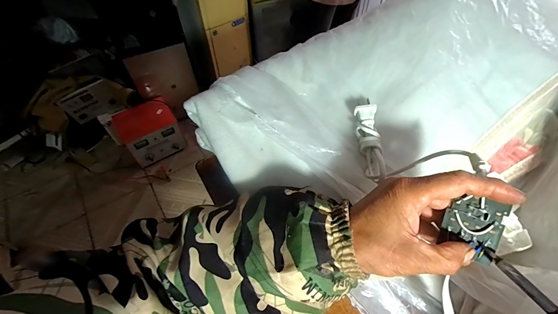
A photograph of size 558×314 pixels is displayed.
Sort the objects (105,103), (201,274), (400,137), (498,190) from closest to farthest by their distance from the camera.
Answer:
(498,190) < (201,274) < (400,137) < (105,103)

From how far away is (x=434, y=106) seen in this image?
0.348 m

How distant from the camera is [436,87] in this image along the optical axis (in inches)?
13.85

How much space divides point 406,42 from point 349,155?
0.192 metres

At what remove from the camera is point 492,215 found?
220 millimetres

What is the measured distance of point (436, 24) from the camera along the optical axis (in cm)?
38.2

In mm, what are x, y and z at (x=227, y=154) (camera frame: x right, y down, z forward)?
(-66, -3, 342)

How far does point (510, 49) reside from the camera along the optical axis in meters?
0.381

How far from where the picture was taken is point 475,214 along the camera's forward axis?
0.227m

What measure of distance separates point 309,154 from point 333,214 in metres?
0.092

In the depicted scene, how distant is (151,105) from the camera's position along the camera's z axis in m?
1.339

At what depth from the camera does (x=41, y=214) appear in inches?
46.73

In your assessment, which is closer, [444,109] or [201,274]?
[201,274]

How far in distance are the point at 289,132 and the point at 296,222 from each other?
0.407 ft

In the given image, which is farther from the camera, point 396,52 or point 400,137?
point 396,52

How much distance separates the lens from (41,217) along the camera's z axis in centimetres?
118.9

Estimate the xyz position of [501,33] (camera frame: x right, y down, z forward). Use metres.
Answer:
(0.321, -0.178, 0.386)

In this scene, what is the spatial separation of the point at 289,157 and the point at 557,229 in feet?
0.979

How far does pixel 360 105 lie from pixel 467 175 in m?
0.152

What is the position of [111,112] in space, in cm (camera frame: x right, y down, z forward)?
(-77.4, -20.7, 123.6)

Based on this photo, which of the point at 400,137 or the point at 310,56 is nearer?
the point at 400,137

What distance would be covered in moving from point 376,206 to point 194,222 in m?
0.195

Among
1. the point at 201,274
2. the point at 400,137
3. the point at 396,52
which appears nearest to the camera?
the point at 201,274
